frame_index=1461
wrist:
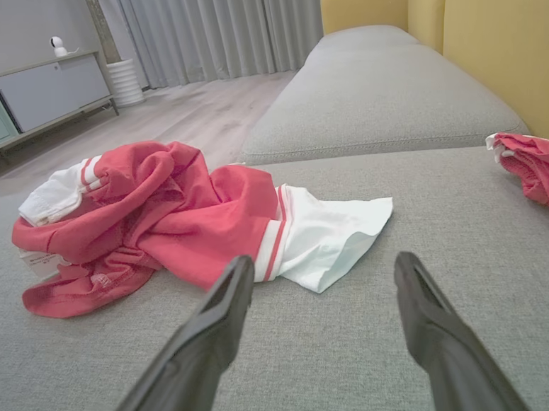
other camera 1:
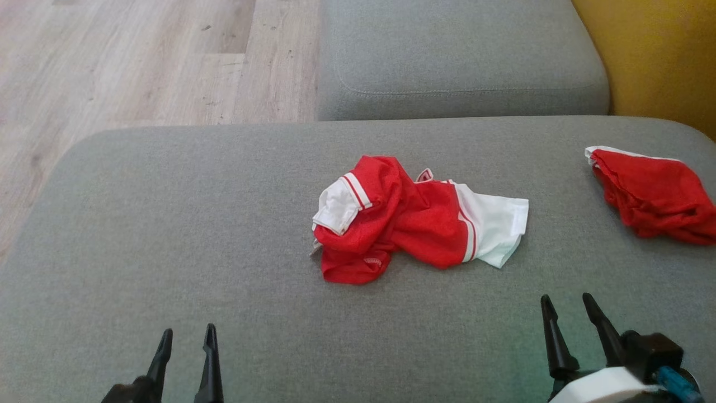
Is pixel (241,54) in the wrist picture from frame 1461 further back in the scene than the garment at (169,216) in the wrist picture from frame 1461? Yes
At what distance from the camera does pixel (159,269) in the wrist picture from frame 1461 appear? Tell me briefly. Roughly 30.0 cm.
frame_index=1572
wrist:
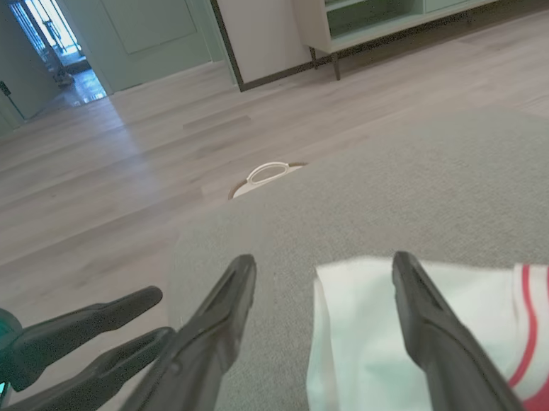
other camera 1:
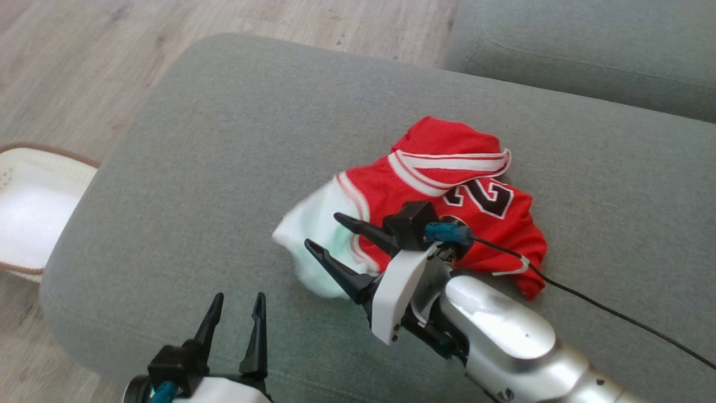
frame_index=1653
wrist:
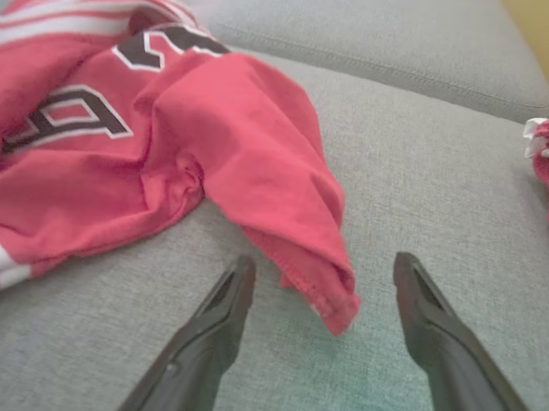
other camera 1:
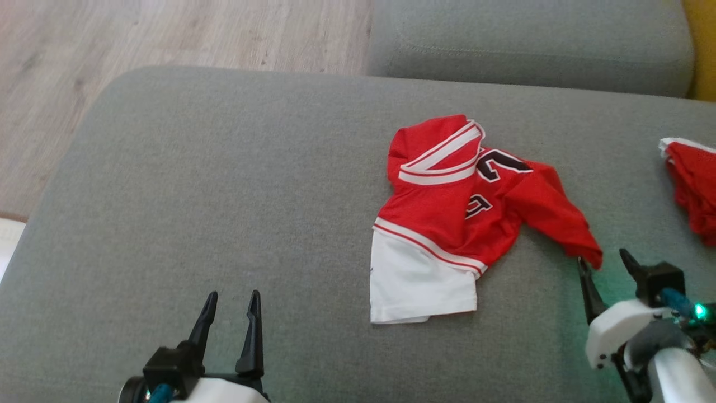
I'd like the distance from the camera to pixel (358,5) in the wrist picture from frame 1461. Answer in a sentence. Pixel (358,5) in the wrist picture from frame 1461 sits about 251.8 cm away.
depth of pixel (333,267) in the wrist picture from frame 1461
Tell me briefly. Around 24.8 cm.
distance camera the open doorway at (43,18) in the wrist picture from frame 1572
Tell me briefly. Depth: 333.3 cm.
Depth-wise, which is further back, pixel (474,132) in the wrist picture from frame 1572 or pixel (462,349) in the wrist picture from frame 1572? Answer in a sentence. Pixel (474,132) in the wrist picture from frame 1572 sits farther back.
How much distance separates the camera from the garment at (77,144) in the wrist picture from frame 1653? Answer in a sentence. It's roughly 17.6 cm from the lens.
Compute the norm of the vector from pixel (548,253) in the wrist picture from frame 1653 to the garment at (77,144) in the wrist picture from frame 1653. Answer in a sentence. I get 26.4 cm.
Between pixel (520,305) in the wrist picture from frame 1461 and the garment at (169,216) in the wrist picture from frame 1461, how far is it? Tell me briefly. About 26.1 cm.
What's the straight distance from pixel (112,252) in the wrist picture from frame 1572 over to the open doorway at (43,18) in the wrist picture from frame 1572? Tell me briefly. Approximately 317.6 cm.
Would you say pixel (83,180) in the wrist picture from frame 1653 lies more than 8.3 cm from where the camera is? Yes
